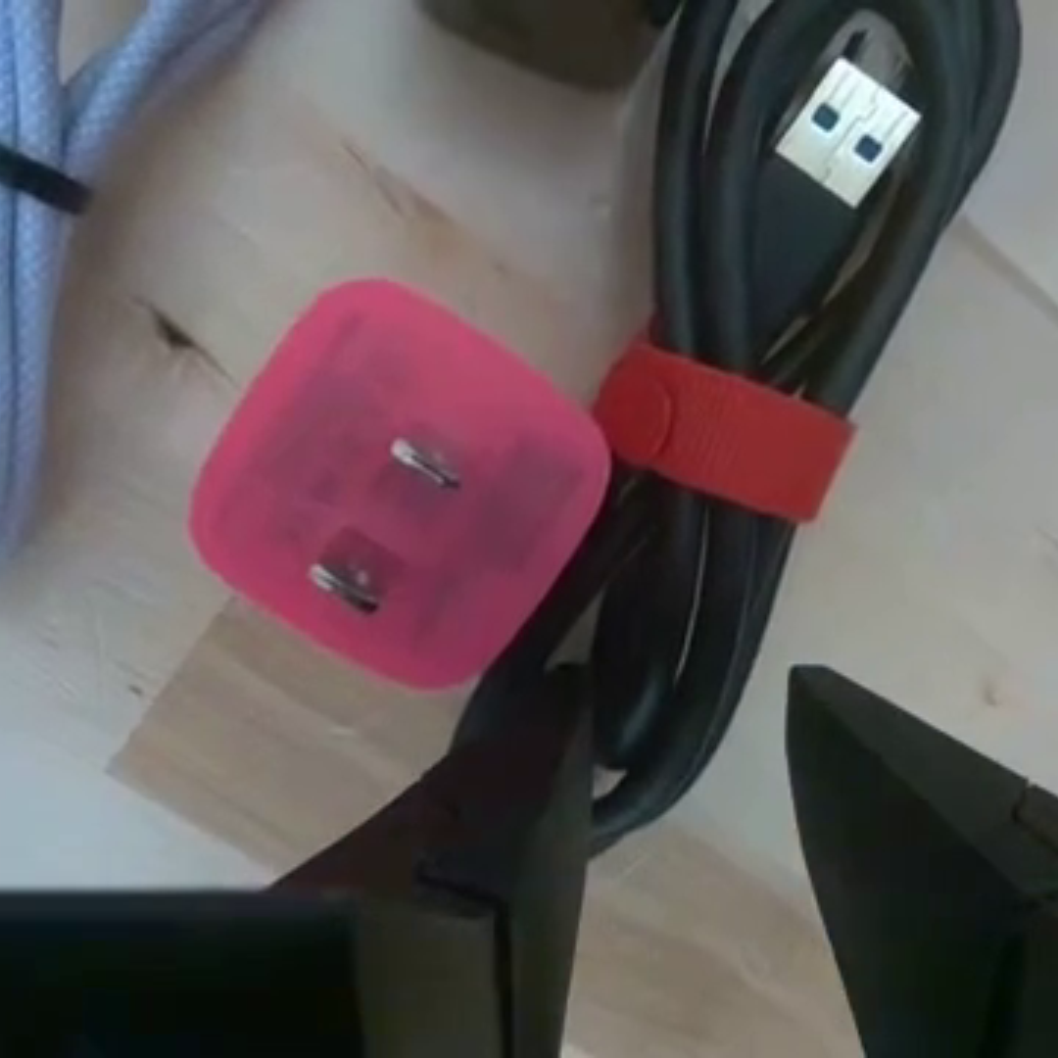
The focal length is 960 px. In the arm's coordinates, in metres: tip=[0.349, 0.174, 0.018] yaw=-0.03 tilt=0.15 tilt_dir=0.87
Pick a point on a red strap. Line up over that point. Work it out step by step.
Red strap: pixel (700, 424)
Where the gripper would land: (689, 678)
Error right in the picture ≈ 0.001 m
Error up in the picture ≈ 0.030 m
Picture right, in the arm's axes = (cos(yaw), sin(yaw)) = (cos(-0.03), sin(-0.03)) = (1.000, -0.030)
Picture up, in the arm's axes = (-sin(yaw), cos(yaw)) = (0.030, 1.000)
Move = error right × picture right + error up × picture up = 0.001 × (1.000, -0.030) + 0.030 × (0.030, 1.000) = (0.002, 0.030) m
Target = tip + move = (0.349, 0.174) + (0.002, 0.030) = (0.351, 0.204) m
Distance to move = √(0.002² + 0.030²) = 0.030 m
Lined up before the move (within 0.02 m)? 0.030 ≥ 0.02, so no
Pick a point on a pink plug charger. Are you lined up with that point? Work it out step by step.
Pink plug charger: pixel (401, 489)
Where the gripper would land: (689, 678)
Error right in the picture ≈ -0.031 m
Error up in the picture ≈ 0.026 m
Picture right, in the arm's axes = (cos(yaw), sin(yaw)) = (cos(-0.03), sin(-0.03)) = (1.000, -0.030)
Picture up, in the arm's axes = (-sin(yaw), cos(yaw)) = (0.030, 1.000)
Move = error right × picture right + error up × picture up = -0.031 × (1.000, -0.030) + 0.026 × (0.030, 1.000) = (-0.030, 0.027) m
Target = tip + move = (0.349, 0.174) + (-0.030, 0.027) = (0.319, 0.201) m
Distance to move = √((-0.030)² + 0.027²) = 0.040 m
Lined up (within 0.02 m)? 0.040 ≥ 0.02, so no
